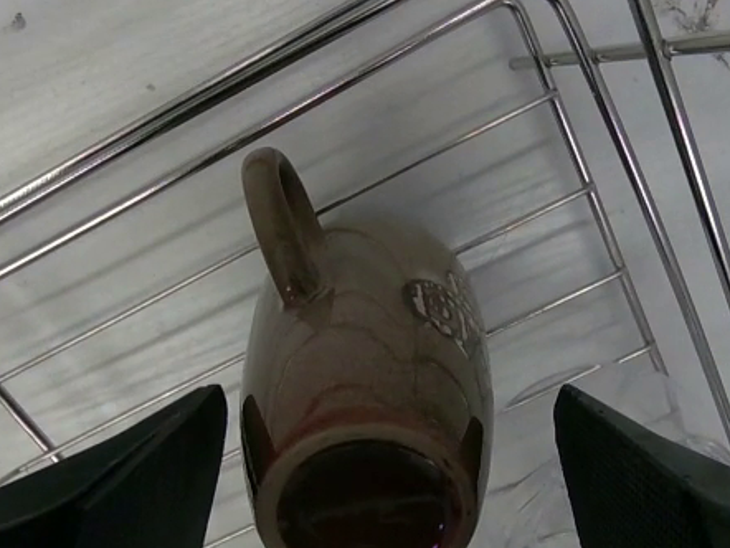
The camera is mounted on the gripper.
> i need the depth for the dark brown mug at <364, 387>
11.4 centimetres
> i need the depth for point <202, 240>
21.2 centimetres
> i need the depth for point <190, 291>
21.9 centimetres
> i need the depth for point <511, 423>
23.4 centimetres
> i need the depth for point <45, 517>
7.2 centimetres
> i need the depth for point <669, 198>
20.8 centimetres
